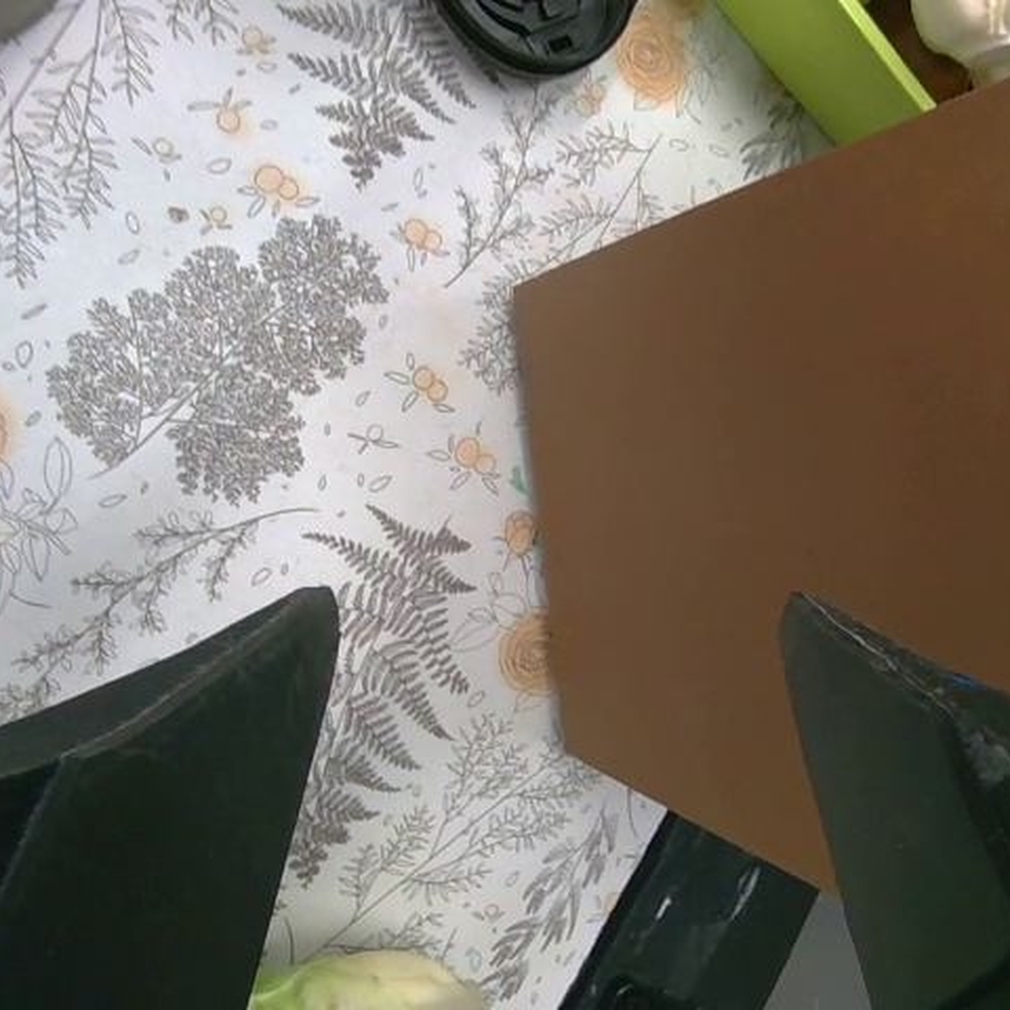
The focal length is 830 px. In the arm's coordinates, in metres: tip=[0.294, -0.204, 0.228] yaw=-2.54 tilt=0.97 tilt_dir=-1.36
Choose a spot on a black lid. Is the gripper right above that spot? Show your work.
Black lid: pixel (524, 36)
Where the gripper would land: (311, 548)
Error right in the picture ≈ 0.081 m
Error up in the picture ≈ 0.216 m
Picture right, in the arm's axes = (cos(yaw), sin(yaw)) = (cos(-2.54), sin(-2.54)) = (-0.824, -0.566)
Picture up, in the arm's axes = (-sin(yaw), cos(yaw)) = (0.566, -0.824)
Move = error right × picture right + error up × picture up = 0.081 × (-0.824, -0.566) + 0.216 × (0.566, -0.824) = (0.056, -0.224) m
Goal = tip + move = (0.294, -0.204) + (0.056, -0.224) = (0.350, -0.428) m
Length of the move = √(0.056² + (-0.224)²) = 0.231 m
Lined up (within 0.02 m)? 0.231 ≥ 0.02, so no
